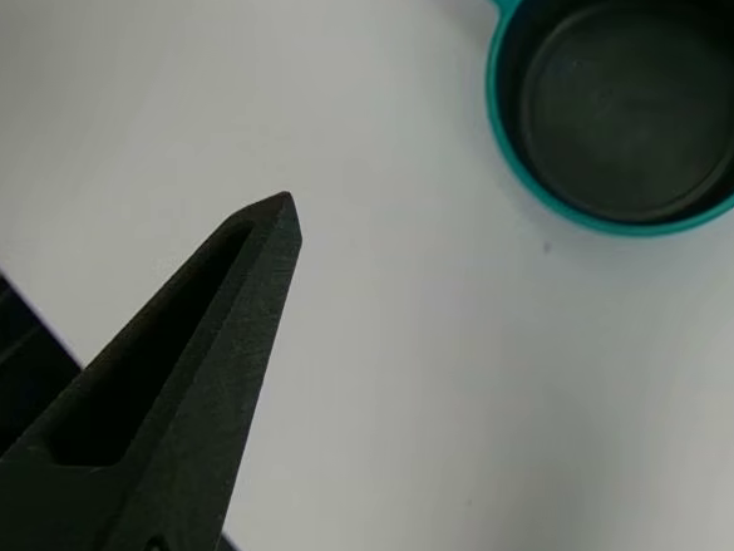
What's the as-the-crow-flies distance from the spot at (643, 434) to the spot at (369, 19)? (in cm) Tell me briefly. 22.1 cm
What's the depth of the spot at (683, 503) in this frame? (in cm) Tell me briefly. Roughly 33.7 cm.
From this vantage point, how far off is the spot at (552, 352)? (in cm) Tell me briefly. I'd say 35.1 cm.
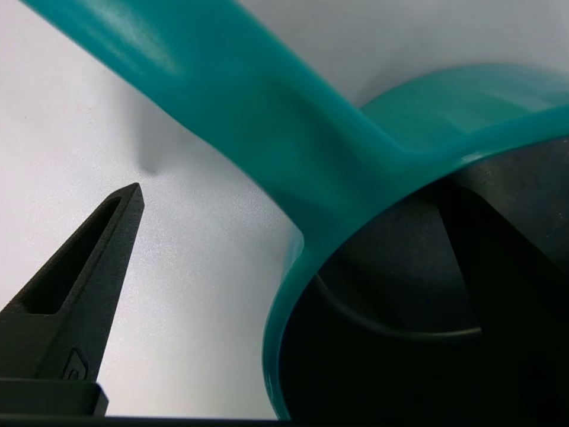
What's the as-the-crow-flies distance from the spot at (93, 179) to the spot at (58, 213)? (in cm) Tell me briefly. 2.3 cm
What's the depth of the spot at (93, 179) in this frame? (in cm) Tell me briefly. Roughly 13.3 cm.
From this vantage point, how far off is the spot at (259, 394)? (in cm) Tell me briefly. I'd say 18.2 cm.
